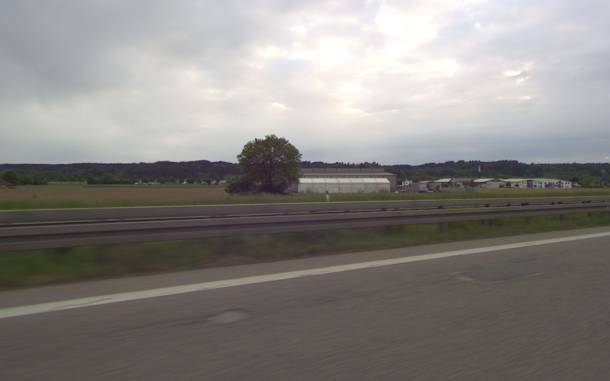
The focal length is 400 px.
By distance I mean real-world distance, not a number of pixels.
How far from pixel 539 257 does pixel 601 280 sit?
176cm

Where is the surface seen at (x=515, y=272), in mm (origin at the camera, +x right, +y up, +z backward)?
(3333, -1243, -6580)

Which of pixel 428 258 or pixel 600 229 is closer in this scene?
pixel 428 258

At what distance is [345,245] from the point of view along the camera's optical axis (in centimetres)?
800

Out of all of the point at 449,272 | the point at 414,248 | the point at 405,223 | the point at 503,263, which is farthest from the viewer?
the point at 405,223

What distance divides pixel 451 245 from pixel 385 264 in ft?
8.94

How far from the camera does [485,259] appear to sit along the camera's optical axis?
7.62 m

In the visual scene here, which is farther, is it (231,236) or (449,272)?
(231,236)

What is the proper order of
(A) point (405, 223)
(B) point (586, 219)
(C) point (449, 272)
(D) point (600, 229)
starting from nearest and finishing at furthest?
(C) point (449, 272)
(A) point (405, 223)
(D) point (600, 229)
(B) point (586, 219)

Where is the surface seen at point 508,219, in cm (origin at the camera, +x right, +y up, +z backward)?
(663, -89, -1348)

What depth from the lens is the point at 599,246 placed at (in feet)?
31.0

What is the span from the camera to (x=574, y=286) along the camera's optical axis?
5.79 metres

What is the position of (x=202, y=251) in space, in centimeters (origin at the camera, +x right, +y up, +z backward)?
(-189, -107, -727)

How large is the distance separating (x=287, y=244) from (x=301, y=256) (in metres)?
0.79

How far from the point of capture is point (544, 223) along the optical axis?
12.6m

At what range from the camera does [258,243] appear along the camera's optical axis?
7.77 m

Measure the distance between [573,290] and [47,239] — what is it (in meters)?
7.24

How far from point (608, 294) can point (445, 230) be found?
4.59 meters

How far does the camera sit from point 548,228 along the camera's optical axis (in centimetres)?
1197

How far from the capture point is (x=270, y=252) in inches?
284

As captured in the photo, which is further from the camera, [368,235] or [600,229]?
[600,229]

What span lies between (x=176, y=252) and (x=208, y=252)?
0.58 m

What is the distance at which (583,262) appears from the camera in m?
7.57
